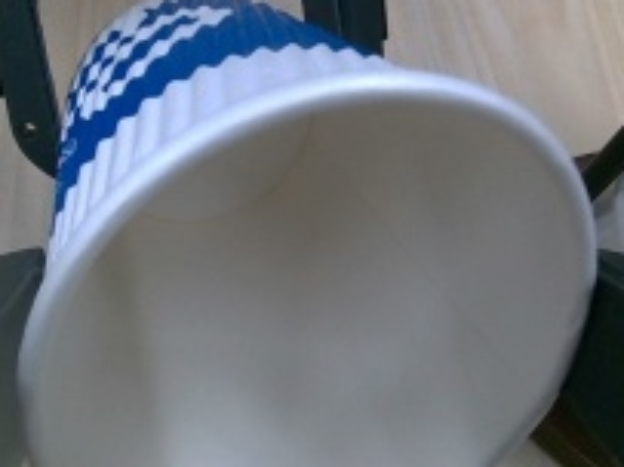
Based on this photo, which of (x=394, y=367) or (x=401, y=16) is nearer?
(x=394, y=367)

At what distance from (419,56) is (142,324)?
16.1 cm

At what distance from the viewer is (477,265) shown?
0.332 feet

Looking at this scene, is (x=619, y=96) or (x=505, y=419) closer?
(x=505, y=419)

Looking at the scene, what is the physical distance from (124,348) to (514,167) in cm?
6.7

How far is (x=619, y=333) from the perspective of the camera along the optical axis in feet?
0.282

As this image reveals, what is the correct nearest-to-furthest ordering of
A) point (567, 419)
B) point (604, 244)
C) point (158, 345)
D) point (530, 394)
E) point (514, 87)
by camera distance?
point (530, 394)
point (158, 345)
point (604, 244)
point (567, 419)
point (514, 87)

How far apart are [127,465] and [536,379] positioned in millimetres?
58

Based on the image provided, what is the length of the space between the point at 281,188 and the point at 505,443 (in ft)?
0.265

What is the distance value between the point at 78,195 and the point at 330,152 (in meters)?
0.078

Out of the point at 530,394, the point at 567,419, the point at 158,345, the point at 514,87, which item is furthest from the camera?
the point at 514,87

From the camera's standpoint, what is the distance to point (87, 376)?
9.3cm

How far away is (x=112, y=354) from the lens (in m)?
0.104

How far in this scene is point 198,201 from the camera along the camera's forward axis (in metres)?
0.159

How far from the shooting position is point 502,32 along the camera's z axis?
250 mm

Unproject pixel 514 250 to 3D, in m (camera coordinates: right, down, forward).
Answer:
(0.027, 0.002, 0.095)

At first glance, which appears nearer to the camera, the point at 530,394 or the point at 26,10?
the point at 530,394

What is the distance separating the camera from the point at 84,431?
0.086 metres

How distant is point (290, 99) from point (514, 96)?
0.190 metres

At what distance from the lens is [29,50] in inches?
4.69

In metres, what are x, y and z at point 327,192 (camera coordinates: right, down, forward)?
(0.003, -0.009, 0.145)

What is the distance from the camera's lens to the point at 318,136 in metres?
0.150

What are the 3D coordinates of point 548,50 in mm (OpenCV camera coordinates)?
(83, -65, 248)
